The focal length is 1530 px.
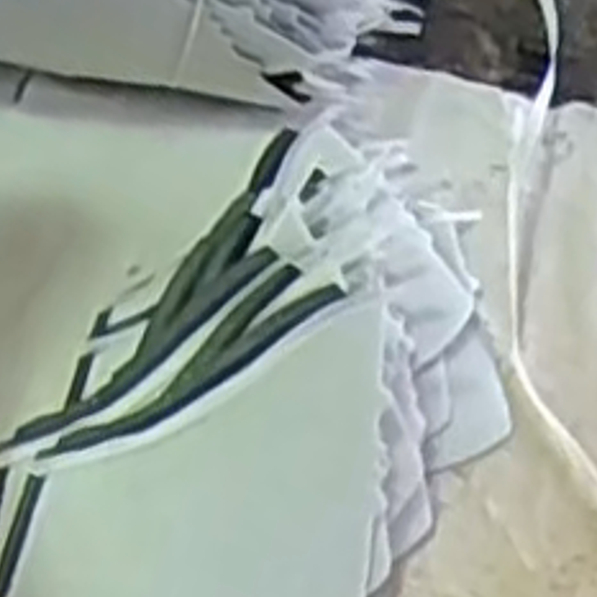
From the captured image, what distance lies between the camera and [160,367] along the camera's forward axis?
0.33m

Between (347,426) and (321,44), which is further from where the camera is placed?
(321,44)

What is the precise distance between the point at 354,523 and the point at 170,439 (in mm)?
43

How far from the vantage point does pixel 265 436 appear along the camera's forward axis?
1.038 feet

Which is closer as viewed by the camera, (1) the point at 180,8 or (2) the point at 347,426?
(2) the point at 347,426

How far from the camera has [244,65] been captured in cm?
41.0

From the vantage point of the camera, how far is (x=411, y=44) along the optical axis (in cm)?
45.5

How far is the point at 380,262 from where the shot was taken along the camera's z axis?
0.35m

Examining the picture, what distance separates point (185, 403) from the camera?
32.1cm

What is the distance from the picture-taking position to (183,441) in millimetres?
315

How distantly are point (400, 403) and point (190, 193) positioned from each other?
9.9 cm

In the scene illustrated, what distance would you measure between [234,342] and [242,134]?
10.9 cm

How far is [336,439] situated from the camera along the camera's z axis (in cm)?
32.1

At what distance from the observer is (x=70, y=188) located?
408mm

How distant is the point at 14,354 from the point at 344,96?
0.12 m

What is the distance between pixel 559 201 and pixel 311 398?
0.13 meters

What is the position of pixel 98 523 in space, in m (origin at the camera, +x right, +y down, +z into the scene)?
(-0.041, 0.046, 0.311)

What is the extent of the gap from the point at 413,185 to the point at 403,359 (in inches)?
3.07

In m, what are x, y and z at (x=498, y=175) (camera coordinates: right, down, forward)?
(0.055, -0.034, 0.423)

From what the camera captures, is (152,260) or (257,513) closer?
(257,513)

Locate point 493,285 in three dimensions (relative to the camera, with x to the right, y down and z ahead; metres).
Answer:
(0.050, -0.003, 0.391)
